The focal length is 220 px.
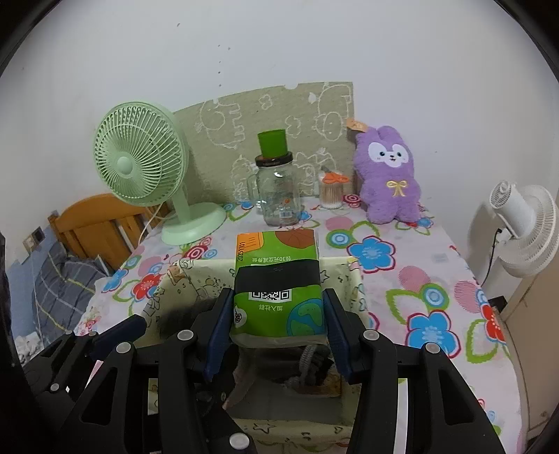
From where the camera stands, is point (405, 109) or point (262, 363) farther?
point (405, 109)

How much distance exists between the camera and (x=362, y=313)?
139 millimetres

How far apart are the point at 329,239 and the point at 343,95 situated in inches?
12.83

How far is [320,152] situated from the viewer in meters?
0.474

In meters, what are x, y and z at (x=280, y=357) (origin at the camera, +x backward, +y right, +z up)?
(-0.150, 0.002, -0.092)

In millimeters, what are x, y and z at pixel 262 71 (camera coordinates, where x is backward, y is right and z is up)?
(-373, -33, 375)

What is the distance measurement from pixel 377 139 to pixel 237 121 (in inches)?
12.61

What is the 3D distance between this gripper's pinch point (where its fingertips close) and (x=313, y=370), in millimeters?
69

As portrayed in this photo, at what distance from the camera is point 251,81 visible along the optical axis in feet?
1.275

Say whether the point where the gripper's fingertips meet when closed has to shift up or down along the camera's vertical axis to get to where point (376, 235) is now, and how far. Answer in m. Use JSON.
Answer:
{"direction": "up", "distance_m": 0.043}

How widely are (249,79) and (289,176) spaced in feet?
0.851

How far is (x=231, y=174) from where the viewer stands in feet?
1.749

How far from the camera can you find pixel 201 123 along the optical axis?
457 millimetres

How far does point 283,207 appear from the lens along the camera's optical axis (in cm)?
41.0

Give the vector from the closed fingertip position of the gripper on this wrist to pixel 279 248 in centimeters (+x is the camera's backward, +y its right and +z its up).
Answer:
(-0.1, 0.0, 3.1)

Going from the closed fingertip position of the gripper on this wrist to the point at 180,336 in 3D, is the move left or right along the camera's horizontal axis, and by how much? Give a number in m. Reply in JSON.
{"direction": "left", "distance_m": 0.040}

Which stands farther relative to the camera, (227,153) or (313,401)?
(227,153)

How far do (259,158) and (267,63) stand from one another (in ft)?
0.792

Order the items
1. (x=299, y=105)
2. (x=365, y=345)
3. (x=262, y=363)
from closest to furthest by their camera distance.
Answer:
(x=365, y=345) → (x=262, y=363) → (x=299, y=105)

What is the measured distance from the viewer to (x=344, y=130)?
1.425 feet

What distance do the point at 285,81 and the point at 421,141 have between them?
0.357 metres

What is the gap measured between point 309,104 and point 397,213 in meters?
0.302

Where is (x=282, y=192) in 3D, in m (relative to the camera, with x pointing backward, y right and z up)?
(-0.399, 0.009, 0.087)

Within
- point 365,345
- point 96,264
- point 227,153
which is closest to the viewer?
point 365,345

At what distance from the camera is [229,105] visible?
0.428 meters

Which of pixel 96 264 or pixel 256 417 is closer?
pixel 256 417

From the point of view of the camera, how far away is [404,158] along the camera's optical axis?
0.362 meters
